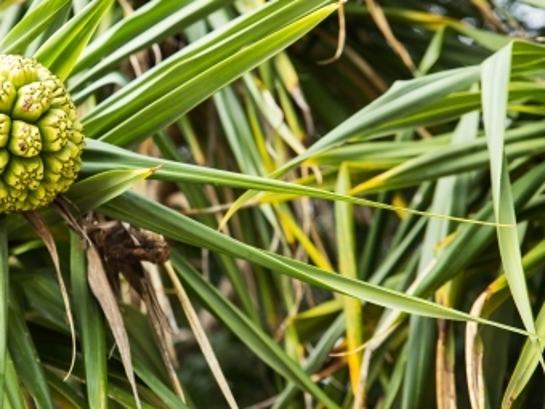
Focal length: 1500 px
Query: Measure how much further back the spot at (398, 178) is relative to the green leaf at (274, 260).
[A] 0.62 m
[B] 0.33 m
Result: [B]
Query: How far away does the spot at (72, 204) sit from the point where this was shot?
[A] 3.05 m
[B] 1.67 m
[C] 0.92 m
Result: [B]
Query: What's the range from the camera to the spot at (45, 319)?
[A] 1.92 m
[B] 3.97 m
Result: [A]
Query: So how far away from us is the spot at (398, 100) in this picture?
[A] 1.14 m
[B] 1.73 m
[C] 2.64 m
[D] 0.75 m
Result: [B]
